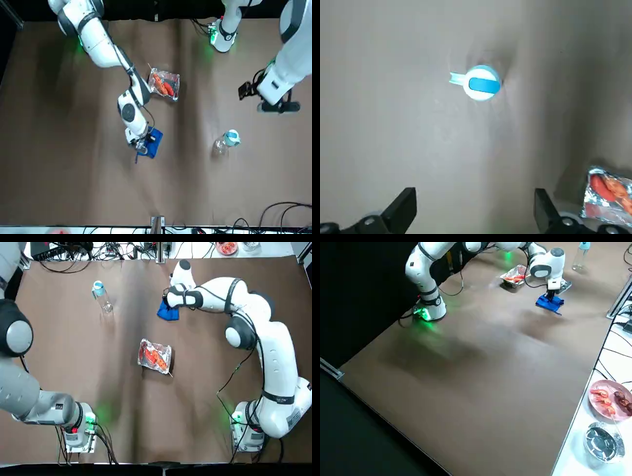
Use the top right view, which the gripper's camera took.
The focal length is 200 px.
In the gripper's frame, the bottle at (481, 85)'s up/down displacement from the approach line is 4 inches up.
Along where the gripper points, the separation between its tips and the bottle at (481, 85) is 8 inches.
